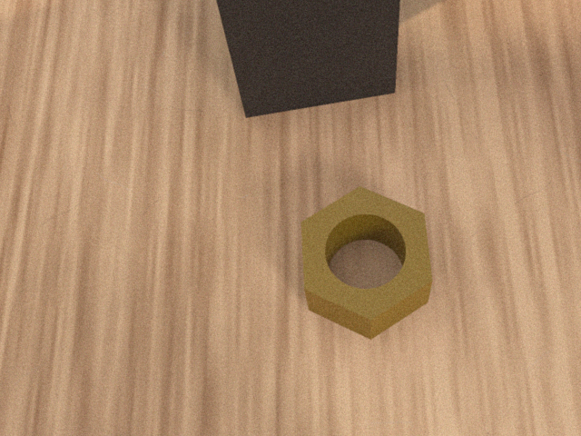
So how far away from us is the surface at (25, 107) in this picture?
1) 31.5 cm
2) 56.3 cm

1)

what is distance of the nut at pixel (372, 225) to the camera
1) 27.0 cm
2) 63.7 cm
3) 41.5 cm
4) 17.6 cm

1)

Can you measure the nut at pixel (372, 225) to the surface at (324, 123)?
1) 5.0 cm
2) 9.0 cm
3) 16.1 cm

1)

